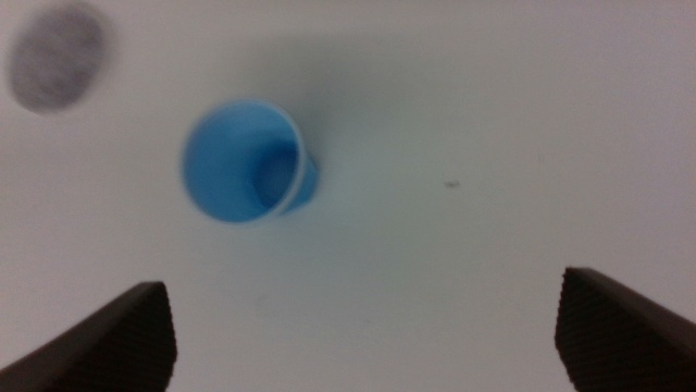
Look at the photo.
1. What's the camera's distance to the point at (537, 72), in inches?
11.9 inches
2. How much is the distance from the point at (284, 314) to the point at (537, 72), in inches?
8.6 inches
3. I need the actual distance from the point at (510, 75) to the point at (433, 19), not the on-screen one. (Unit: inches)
2.4 inches
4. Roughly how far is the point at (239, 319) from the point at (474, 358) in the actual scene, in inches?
5.9 inches
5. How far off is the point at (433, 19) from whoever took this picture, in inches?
12.6 inches
